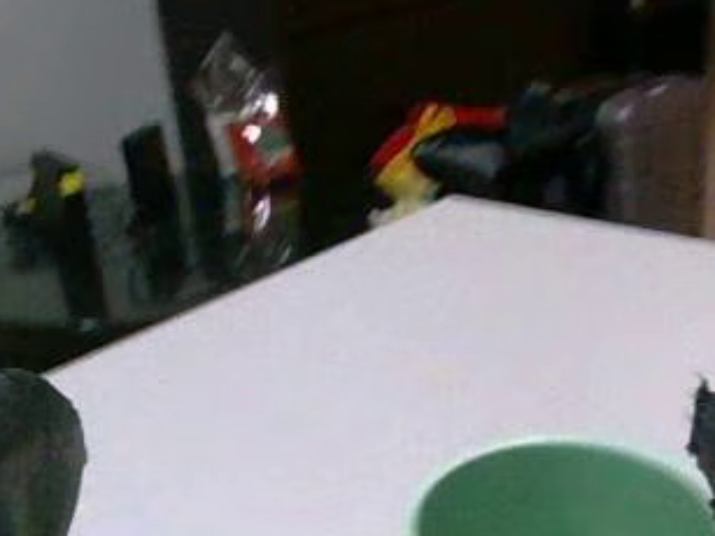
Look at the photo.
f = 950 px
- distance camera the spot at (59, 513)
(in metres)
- 0.091 metres.
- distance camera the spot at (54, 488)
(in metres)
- 0.089 metres.
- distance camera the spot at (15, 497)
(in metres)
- 0.078 metres.
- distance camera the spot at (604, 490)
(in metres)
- 0.272 metres.
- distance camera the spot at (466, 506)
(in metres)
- 0.271 metres.
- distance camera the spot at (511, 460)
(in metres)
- 0.273 metres.
